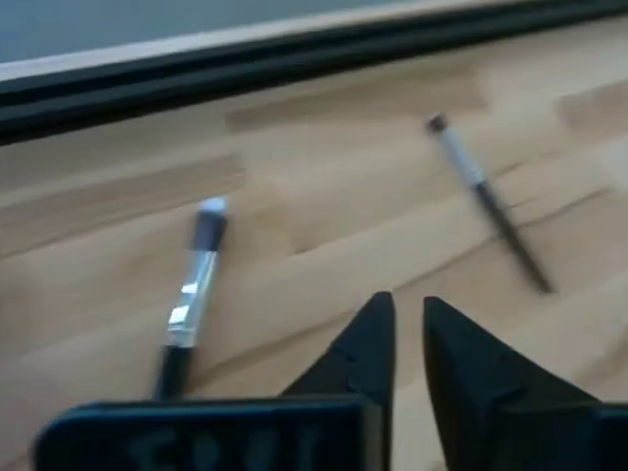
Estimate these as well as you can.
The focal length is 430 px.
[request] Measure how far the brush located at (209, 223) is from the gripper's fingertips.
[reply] about 14.5 centimetres
